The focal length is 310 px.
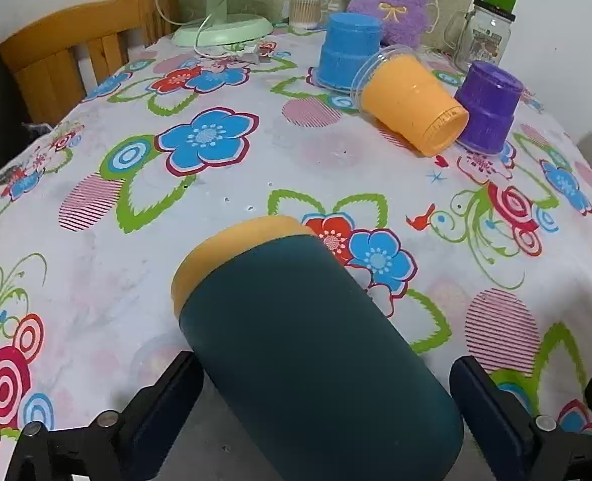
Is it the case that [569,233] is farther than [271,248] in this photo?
Yes

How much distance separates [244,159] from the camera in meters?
0.22

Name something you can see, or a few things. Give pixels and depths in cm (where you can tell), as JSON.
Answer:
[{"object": "blue cup", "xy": [350, 50], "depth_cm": 25.3}, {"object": "orange cup", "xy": [416, 105], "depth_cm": 20.5}, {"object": "dark teal cup", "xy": [318, 379], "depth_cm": 7.7}, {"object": "purple cup", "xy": [489, 105], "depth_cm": 21.2}, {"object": "table", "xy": [242, 178], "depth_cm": 20.6}, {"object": "glass jar", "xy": [486, 34]}]

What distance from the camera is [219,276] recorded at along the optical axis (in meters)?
0.09

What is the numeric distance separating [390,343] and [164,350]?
0.11 metres

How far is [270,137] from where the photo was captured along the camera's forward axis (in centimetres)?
23.5

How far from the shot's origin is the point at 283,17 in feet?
1.59

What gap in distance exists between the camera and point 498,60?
1.186 ft

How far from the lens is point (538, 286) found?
162 mm

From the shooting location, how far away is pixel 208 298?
9.2 centimetres

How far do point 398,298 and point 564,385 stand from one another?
127mm

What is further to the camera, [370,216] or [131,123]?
[131,123]

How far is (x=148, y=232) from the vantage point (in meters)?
0.18

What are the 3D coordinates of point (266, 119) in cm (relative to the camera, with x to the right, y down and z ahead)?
(-2.7, -10.4, 25.3)

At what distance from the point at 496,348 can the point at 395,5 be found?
1.623 ft

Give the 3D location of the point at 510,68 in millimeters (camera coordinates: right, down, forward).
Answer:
(445, -390, 472)

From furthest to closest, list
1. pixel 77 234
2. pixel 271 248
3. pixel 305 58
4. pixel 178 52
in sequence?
pixel 178 52
pixel 305 58
pixel 77 234
pixel 271 248

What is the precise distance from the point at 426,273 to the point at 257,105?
21.0 cm
